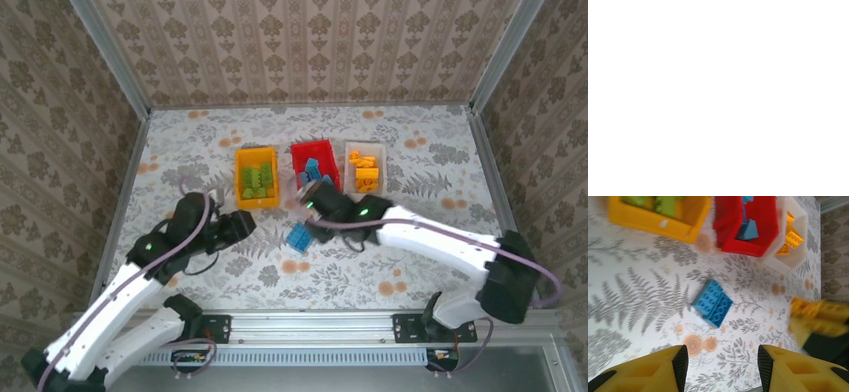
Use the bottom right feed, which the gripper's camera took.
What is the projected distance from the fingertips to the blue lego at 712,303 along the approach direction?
About 189 millimeters.
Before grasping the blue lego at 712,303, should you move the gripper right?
No.
